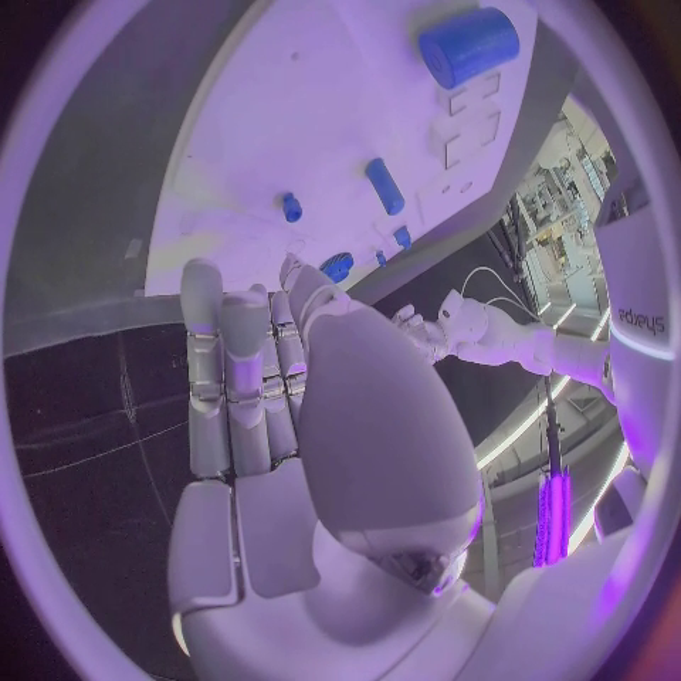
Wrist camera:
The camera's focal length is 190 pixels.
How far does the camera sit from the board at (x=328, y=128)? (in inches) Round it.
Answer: 4 inches
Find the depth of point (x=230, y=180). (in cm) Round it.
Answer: 10 centimetres
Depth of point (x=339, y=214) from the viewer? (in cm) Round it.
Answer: 19 centimetres
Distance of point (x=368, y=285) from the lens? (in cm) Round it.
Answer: 54 centimetres
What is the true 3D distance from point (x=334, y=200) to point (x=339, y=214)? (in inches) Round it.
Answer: 1 inch
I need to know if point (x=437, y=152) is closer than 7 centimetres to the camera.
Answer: no
